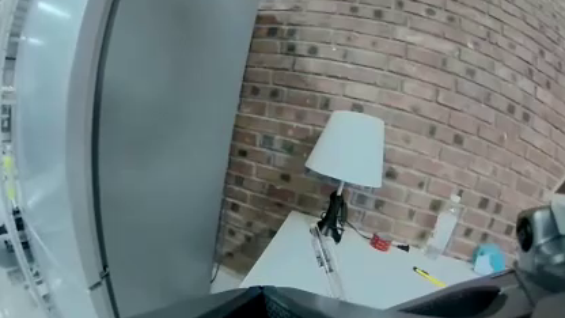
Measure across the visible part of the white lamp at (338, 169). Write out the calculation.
Actual size ≈ 17.6 cm
Edge pixels: (310, 154), (371, 187)
Apparent size = sqrt((371 - 310)^2 + (187 - 154)^2) = 69 px
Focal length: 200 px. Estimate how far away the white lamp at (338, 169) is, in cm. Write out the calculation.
Distance = focal length * actual size / apparent size = 200 * 17.6 / 69 = 51.0 cm
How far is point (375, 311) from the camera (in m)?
0.065
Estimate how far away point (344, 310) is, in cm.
7.1
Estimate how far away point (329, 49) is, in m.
0.603
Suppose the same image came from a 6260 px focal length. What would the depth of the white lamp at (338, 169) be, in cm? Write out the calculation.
Distance = focal length * actual size / apparent size = 6260 * 17.6 / 69 = 1596.8 cm
